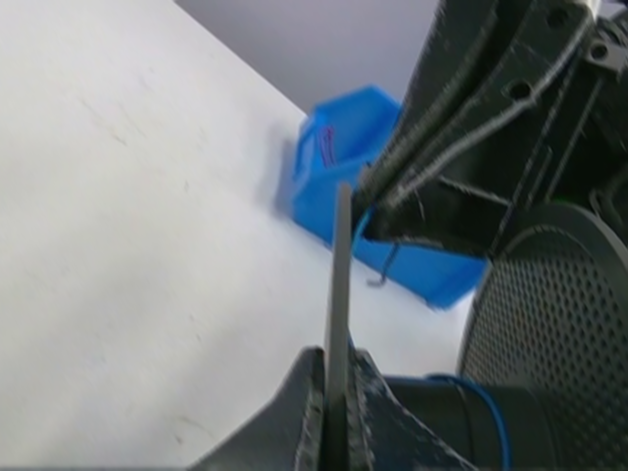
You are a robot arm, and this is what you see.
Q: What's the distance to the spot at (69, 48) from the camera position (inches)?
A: 23.9 in
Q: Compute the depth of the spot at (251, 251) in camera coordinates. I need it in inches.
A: 22.5 in
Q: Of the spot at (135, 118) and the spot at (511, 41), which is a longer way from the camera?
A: The spot at (135, 118)
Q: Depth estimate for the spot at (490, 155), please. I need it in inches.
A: 10.0 in
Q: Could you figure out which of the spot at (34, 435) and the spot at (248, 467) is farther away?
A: The spot at (34, 435)
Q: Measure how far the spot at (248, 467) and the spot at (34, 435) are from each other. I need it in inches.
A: 12.4 in
